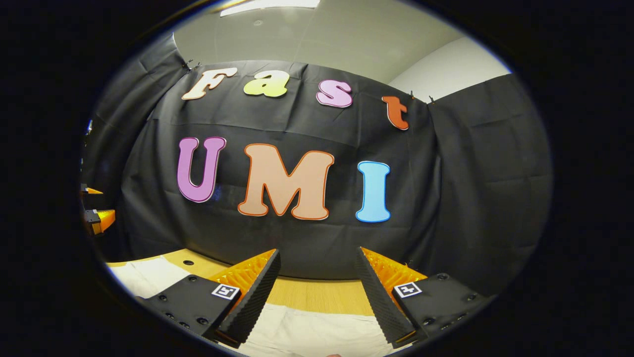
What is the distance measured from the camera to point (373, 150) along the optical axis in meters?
0.71

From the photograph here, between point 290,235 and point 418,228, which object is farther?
point 418,228

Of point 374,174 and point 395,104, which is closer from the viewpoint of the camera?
point 374,174

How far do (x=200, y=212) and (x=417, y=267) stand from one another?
1.15 meters

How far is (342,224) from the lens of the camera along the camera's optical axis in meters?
0.60

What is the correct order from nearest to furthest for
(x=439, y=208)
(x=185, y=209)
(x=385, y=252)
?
(x=185, y=209)
(x=385, y=252)
(x=439, y=208)

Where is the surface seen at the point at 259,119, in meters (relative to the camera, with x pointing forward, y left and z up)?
(0.600, 0.252, 0.309)

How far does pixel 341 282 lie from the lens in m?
0.60

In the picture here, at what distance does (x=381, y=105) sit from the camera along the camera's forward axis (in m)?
0.82

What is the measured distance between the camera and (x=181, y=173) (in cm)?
46.2

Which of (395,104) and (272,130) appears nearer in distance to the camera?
(272,130)

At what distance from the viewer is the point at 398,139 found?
2.574 ft

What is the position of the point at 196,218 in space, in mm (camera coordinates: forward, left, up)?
(450, 454, -152)

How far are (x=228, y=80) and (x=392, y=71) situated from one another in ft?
8.43

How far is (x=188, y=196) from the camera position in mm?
461

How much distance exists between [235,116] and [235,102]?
0.353 feet

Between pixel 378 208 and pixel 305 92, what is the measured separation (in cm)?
74.2

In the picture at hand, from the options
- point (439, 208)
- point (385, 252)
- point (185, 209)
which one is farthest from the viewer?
point (439, 208)

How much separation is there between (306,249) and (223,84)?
1043 mm

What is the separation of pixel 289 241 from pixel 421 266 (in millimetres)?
832

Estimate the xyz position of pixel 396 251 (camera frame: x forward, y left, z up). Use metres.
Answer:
(0.643, -0.389, -0.385)

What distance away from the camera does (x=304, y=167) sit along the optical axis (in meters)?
0.60

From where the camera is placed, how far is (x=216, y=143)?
524 mm
